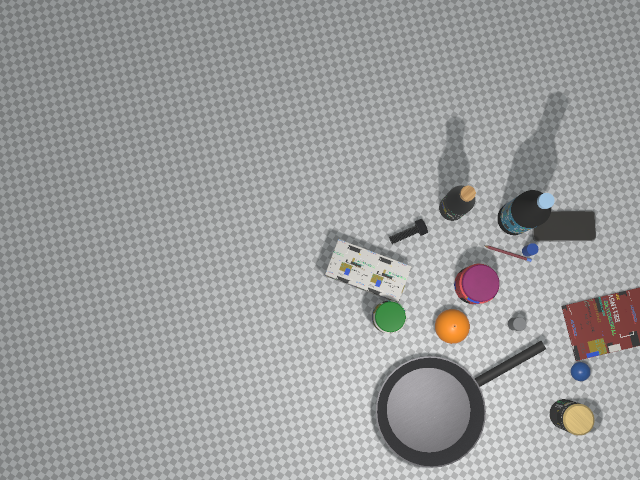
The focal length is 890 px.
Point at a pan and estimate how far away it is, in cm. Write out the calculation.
Pixel: (436, 408)
Opposite edges: (415, 358), (485, 410)
Size in pixels = √((485 − 415)² + (410 − 358)²) = 87 px
True size ≈ 19.1 cm
Distance = focal length × true size ÷ size in pixels = 890 × 19.1 ÷ 87 = 195.4 cm
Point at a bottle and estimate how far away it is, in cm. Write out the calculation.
Pixel: (457, 202)
Opposite edges: (448, 192), (467, 211)
Size in pixels = √((467 − 448)² + (211 − 192)²) = 27 px
True size ≈ 5.7 cm
Distance = focal length × true size ÷ size in pixels = 890 × 5.7 ÷ 27 = 187.9 cm
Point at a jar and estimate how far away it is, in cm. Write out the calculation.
Pixel: (388, 317)
Opposite edges: (371, 317), (405, 317)
Size in pixels = 405 − 371 = 34 px
True size ≈ 7.2 cm
Distance = focal length × true size ÷ size in pixels = 890 × 7.2 ÷ 34 = 188.5 cm
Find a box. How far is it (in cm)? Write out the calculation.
Pixel: (368, 271)
Opposite edges: (331, 257), (404, 284)
Size in pixels = √((404 − 331)² + (284 − 257)²) = 78 px
True size ≈ 17.1 cm
Distance = focal length × true size ÷ size in pixels = 890 × 17.1 ÷ 78 = 195.1 cm
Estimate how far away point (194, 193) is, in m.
2.030
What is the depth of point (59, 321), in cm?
200.5
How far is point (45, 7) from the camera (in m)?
2.073
